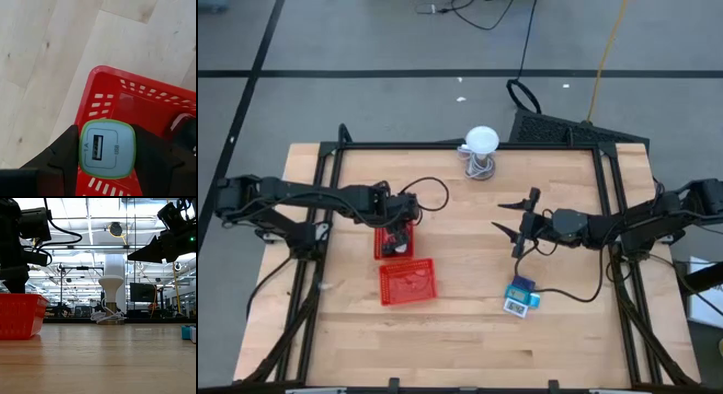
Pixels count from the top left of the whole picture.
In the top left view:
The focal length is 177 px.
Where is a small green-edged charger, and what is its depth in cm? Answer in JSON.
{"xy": [107, 148], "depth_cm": 8.9}
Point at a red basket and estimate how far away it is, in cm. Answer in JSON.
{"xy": [156, 103], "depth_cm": 15.5}
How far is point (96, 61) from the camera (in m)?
0.171
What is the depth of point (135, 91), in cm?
14.4
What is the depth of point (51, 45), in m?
0.184
